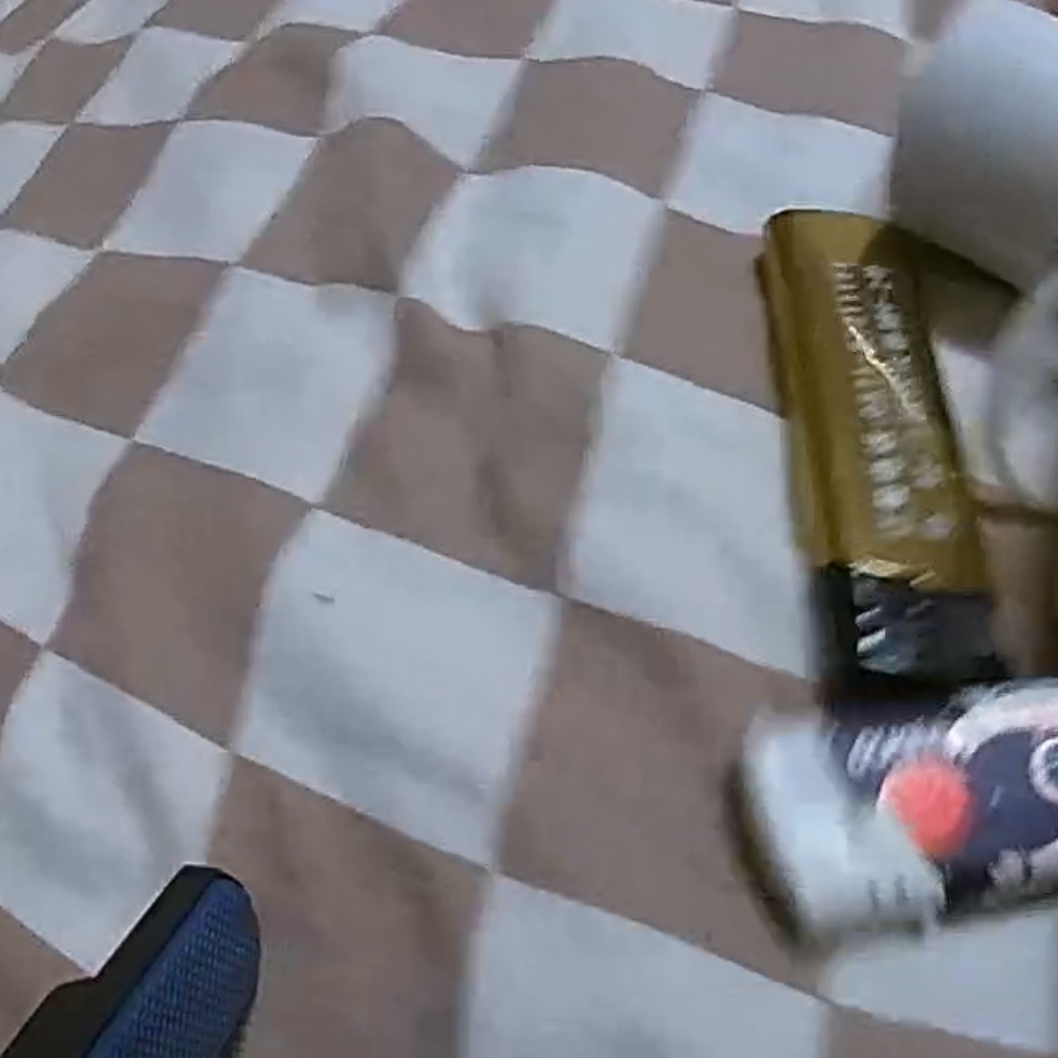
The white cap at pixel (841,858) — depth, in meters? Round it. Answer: ~0.10 meters
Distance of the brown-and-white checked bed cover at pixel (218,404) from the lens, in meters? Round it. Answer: ~0.14 meters
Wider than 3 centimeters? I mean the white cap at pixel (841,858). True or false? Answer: false
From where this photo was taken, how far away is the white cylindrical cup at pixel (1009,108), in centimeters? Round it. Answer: ~12 centimeters
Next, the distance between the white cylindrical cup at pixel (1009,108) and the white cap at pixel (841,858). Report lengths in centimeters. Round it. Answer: ~10 centimeters
